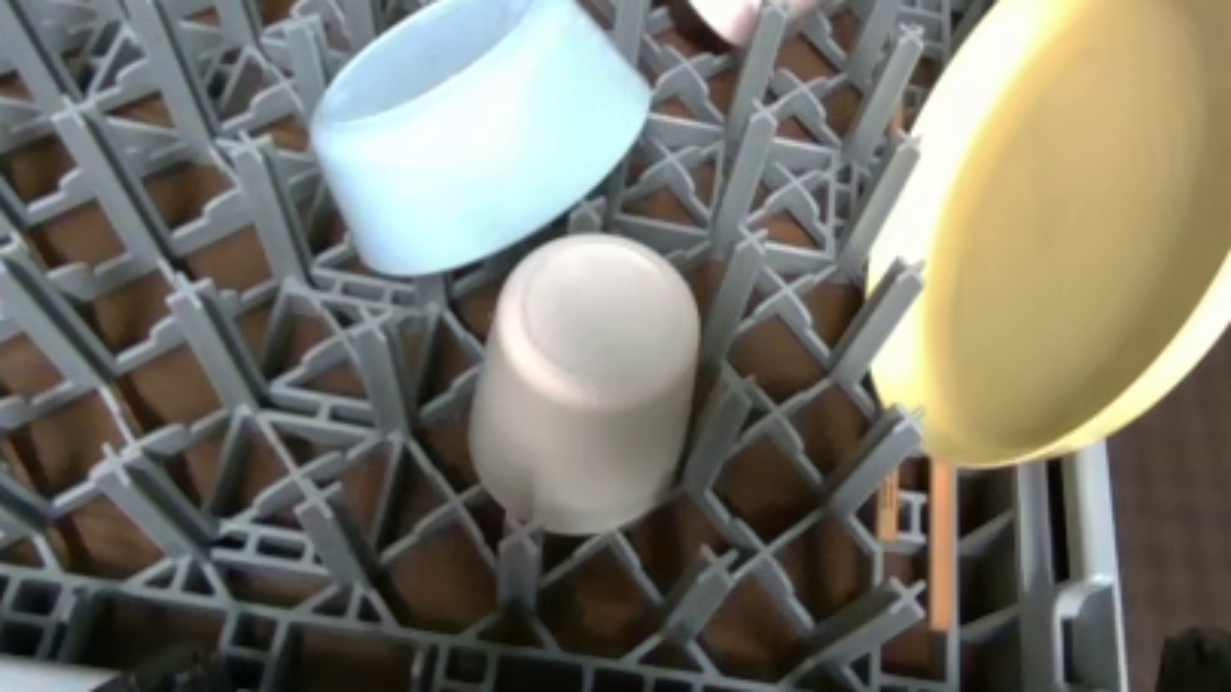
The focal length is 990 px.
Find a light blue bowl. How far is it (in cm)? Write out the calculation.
Position in the image: (479, 117)
Edge pixels: (340, 206), (608, 38)
Size in pixels = sqrt((608 - 340)^2 + (206 - 38)^2) = 316 px
Actual size ≈ 10.2 cm
Distance from the camera = focal length * actual size / size in pixels = 990 * 10.2 / 316 = 32.0 cm
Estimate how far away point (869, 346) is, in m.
0.36
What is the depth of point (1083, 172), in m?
0.33
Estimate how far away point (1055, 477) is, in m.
0.33
